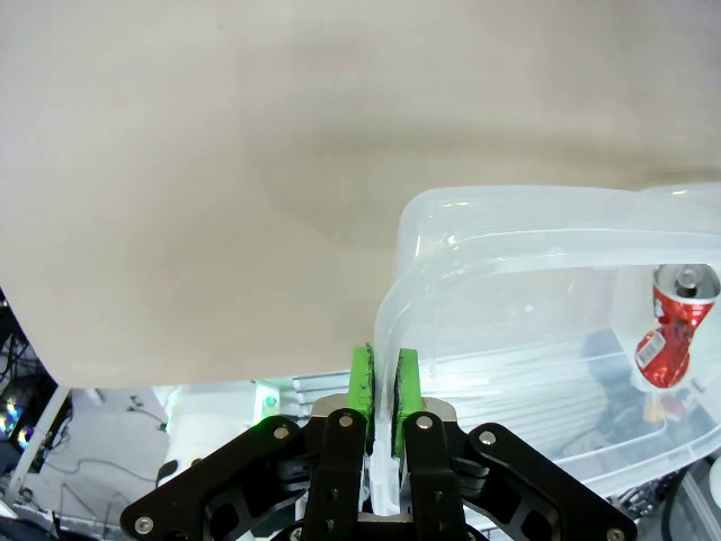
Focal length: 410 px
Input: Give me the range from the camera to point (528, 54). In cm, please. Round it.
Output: approx. 27 centimetres
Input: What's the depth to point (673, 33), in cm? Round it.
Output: approx. 25 centimetres
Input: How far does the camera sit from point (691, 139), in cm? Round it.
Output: approx. 30 centimetres
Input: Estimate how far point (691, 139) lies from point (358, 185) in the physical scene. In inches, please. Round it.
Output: approx. 14 inches
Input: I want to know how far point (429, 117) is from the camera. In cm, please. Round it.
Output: approx. 29 centimetres
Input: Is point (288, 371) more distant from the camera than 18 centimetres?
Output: yes
